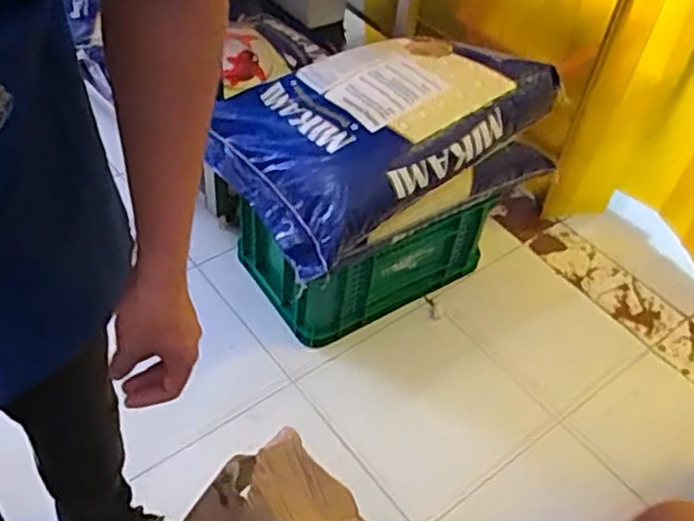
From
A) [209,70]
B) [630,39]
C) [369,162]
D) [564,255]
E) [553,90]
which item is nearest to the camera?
[209,70]

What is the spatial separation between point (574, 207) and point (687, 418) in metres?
0.555

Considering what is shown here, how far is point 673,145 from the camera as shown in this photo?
1.674 m

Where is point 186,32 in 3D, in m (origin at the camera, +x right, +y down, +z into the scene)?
(-0.115, -0.162, 0.493)

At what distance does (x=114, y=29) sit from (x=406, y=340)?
1.126 meters

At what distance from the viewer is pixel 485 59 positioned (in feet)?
4.331

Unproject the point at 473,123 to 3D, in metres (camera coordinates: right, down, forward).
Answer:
(0.220, -0.238, 1.218)

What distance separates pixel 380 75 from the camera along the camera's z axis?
127.3 centimetres

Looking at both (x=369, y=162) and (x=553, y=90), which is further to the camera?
(x=553, y=90)

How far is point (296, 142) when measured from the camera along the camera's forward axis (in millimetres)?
1223

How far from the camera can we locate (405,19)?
5.144 feet

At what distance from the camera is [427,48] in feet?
4.328

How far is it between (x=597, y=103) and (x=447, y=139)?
23.17 inches

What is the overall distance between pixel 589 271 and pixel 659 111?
0.421 metres

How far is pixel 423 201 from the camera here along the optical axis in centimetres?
131.1

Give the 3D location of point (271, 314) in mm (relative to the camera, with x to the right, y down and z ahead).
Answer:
(-167, 120, 1533)

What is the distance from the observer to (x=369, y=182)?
45.92 inches

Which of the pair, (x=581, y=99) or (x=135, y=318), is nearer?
(x=135, y=318)

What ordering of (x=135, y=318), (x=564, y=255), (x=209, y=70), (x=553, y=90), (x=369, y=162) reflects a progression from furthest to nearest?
(x=564, y=255)
(x=553, y=90)
(x=369, y=162)
(x=135, y=318)
(x=209, y=70)

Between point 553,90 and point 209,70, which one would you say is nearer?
point 209,70

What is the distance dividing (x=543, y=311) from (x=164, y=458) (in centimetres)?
88.8

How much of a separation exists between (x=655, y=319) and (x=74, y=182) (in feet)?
4.507

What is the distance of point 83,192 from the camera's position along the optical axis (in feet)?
2.067
